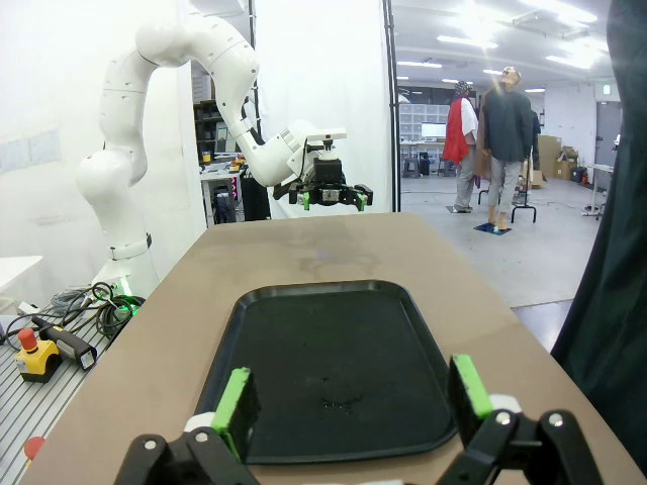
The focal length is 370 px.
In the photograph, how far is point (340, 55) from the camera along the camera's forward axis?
2112mm

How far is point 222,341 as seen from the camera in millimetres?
437

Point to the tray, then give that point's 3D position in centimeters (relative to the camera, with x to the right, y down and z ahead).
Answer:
[244,304], at (-12.2, 7.9, 54.5)

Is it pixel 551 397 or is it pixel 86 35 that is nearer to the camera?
pixel 551 397

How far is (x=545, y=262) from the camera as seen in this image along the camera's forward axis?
9.328 ft

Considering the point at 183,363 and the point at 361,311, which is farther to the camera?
the point at 361,311

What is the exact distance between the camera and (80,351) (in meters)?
0.585

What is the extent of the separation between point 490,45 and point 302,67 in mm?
4321

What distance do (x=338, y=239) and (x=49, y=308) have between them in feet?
2.692

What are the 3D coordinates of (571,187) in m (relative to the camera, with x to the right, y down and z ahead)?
(4.987, -1.330, 5.985)

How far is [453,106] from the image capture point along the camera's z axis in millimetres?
3928

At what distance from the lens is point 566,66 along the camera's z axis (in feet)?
16.501

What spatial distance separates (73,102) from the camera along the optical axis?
5.069 feet

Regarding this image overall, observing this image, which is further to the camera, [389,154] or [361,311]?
[389,154]

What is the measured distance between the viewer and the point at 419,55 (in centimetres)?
577.5

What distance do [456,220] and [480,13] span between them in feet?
8.514

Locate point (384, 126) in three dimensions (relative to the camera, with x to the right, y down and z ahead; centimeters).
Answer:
(40.7, -84.4, 228.0)

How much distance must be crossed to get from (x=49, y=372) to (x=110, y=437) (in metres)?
0.420
